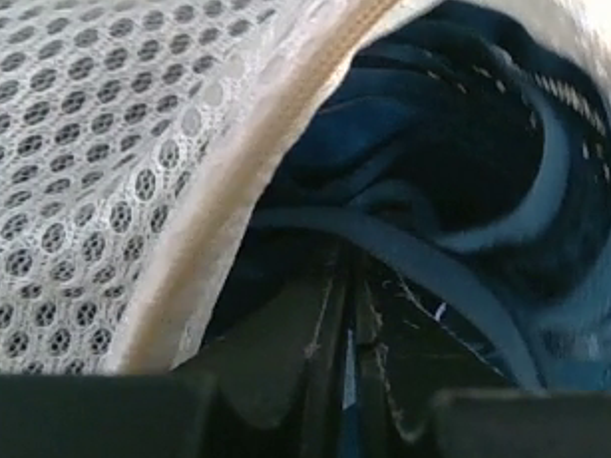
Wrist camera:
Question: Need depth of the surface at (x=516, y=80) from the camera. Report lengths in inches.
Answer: 5.3 inches

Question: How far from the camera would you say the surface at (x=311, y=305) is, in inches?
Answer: 4.4 inches

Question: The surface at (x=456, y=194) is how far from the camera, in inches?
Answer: 5.9 inches

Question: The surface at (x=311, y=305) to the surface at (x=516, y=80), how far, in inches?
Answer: 2.3 inches

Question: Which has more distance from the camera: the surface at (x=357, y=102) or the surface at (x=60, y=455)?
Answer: the surface at (x=357, y=102)

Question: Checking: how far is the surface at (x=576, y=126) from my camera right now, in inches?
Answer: 5.1 inches

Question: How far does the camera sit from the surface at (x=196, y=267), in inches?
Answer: 4.3 inches

